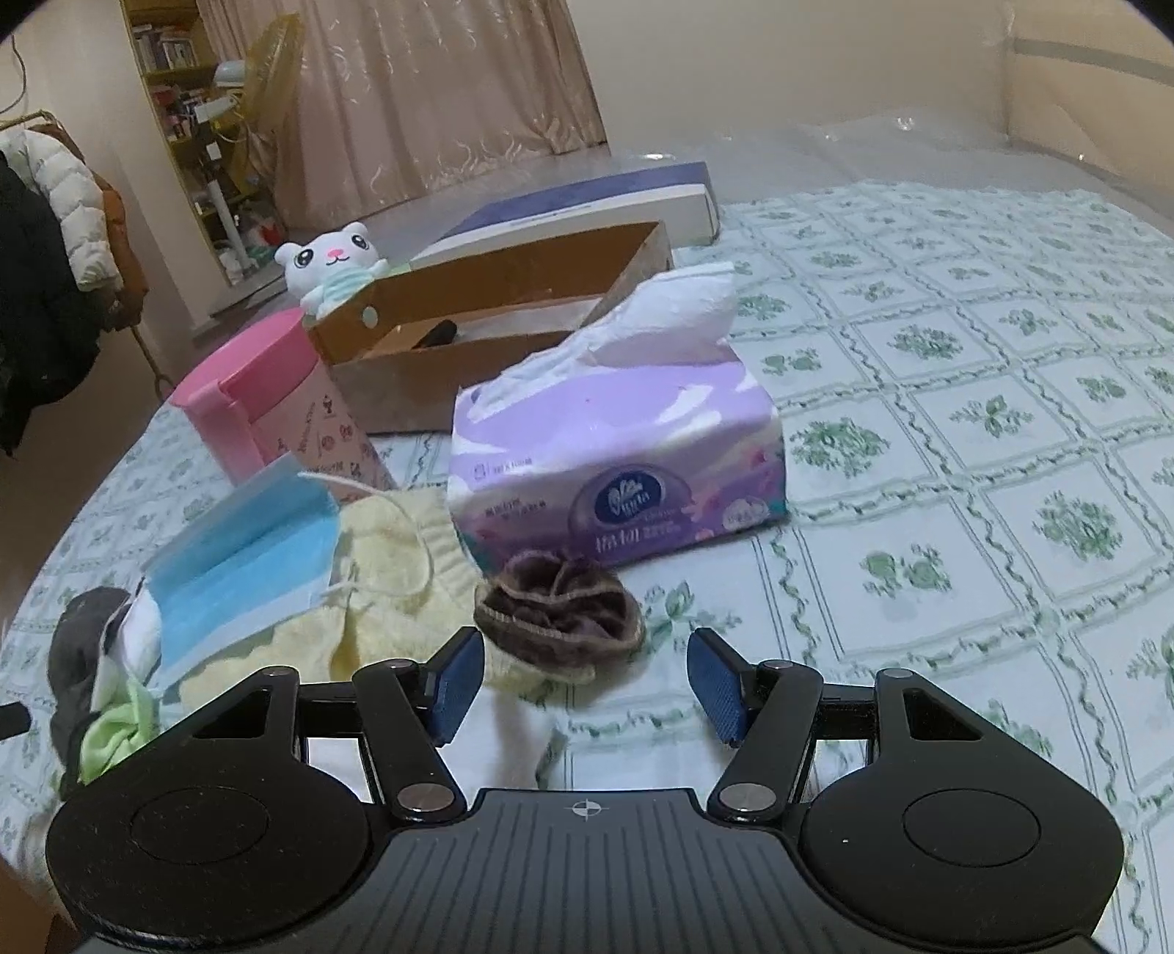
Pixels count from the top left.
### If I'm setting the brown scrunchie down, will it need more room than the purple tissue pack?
no

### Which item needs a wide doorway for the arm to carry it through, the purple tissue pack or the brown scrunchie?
the purple tissue pack

